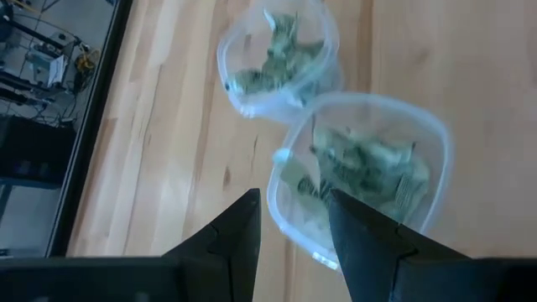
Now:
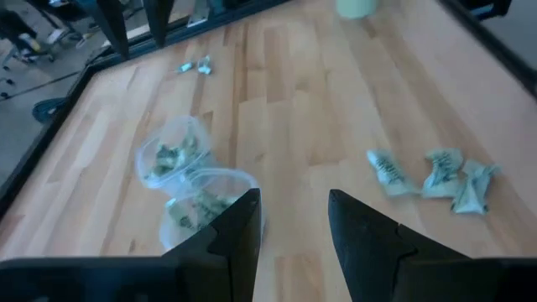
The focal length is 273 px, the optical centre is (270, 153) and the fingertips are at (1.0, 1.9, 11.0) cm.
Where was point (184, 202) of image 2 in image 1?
[300, 146]
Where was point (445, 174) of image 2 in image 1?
out of view
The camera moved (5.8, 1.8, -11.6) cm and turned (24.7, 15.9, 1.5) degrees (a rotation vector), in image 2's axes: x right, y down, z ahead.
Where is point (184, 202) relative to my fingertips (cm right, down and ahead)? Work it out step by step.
In image 1: (300, 146)
Lens distortion: small
With the camera's turn undone = (300, 146) rotated by (-24.7, -15.9, -1.5) degrees = (223, 272)
Shift in y = 272 - 202 = 70 px
Pixels from centre = 272 - 153 = 119 px
Depth = (focal length · move down - pixels from centre · move ahead) / shift = (273 · 1.8 - 119 · (-11.6)) / 70 = (491.4 - (-1380.4)) / 70 = 1871.8 / 70 = 26.7 cm
Right of the camera = (x - centre x) · depth / focal length = (184 - 270) · 26.7 / 273 = -8.4 cm
Down from the camera = (y - centre y) · depth / focal length = (202 - 153) · 26.7 / 273 = 4.8 cm
From the fingertips = (right, down, depth) - fingertips = (-8.4, 4.8, 26.7) - (1.0, 1.9, 11.0) = (-9.4, 2.9, 15.7) cm
If I closed now, would that point be between the fingertips? no
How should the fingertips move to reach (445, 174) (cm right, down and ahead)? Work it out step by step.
In image 1: out of view, so can't triangulate
Depth by eye ≈ 24.0 cm
Right of the camera ≈ 15.6 cm
Down from the camera ≈ 1.9 cm
From the fingertips = (right, down, depth) - fingertips = (15.6, 1.9, 24.0) - (1.0, 1.9, 11.0) = (14.6, 0.0, 13.0) cm
If I closed now, would that point be between the fingertips? no
